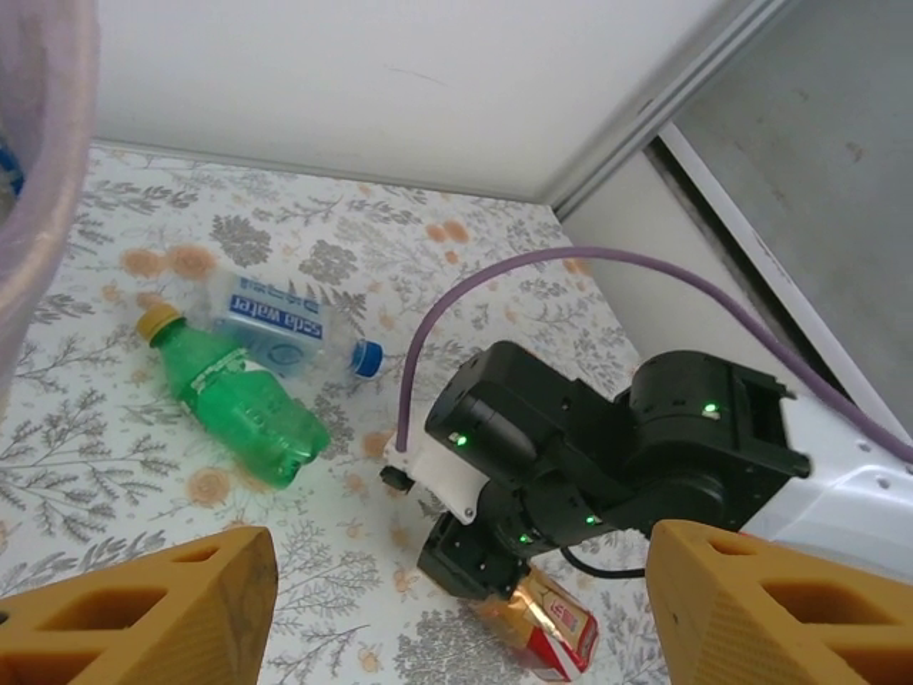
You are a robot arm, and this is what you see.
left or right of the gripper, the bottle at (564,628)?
right
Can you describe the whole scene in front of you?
I see a light surface with a floral and leafy pattern, with plastic bottles and a red and gold can lying on it. A black and white robot arm with small green lights reaches in from the right towards the can. My orange gripper fingers show at the bottom, and pale walls stand behind.
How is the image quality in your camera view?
The scene is evenly lit and clear enough to make out the objects, though it looks a little soft.
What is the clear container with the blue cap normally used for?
Holding a drink
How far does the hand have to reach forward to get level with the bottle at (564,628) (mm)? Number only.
226
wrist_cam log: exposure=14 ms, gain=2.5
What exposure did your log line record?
14 ms
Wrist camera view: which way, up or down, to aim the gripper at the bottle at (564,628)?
down
